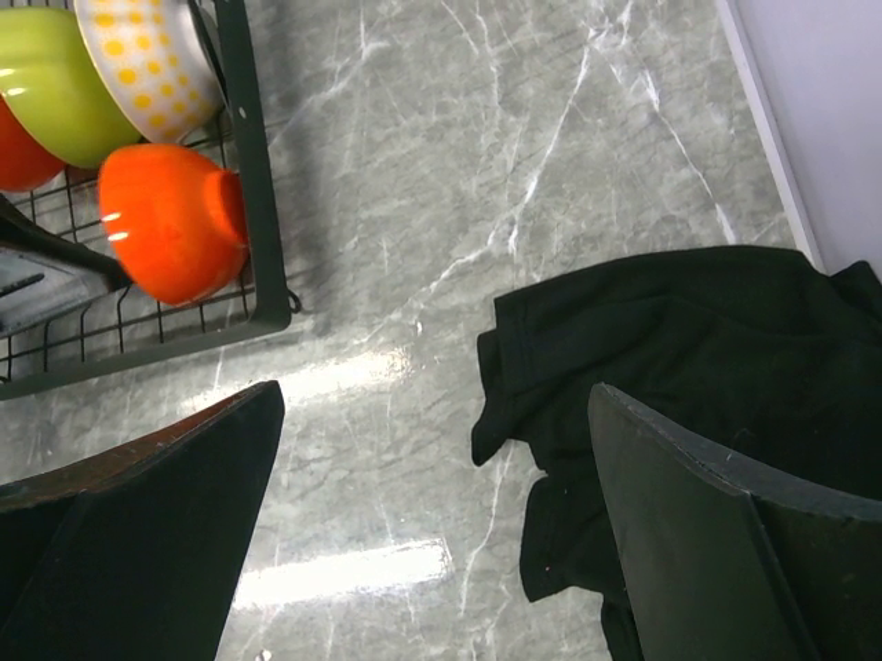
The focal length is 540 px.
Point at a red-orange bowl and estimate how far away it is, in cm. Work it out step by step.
Pixel: (172, 210)
Edge pixels: (164, 144), (182, 303)
Size in pixels = sqrt((182 - 164)**2 + (303 - 144)**2) = 160 px
Physical size ~ 10.3 cm
Depth = focal length * physical size / size in pixels = 540 * 10.3 / 160 = 34.8 cm
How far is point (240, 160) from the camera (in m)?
0.36
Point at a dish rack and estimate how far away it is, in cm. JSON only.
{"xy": [124, 331], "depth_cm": 44.3}
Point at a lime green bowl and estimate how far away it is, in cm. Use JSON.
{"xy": [53, 90], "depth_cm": 35.8}
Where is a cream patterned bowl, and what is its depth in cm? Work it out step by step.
Pixel: (142, 42)
Edge pixels: (102, 80), (198, 43)
Size in pixels = sqrt((198 - 102)**2 + (80 - 43)**2) = 103 px
Physical size ~ 6.5 cm
Depth = focal length * physical size / size in pixels = 540 * 6.5 / 103 = 34.1 cm
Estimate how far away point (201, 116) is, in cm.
39.0
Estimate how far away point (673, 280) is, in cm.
35.2
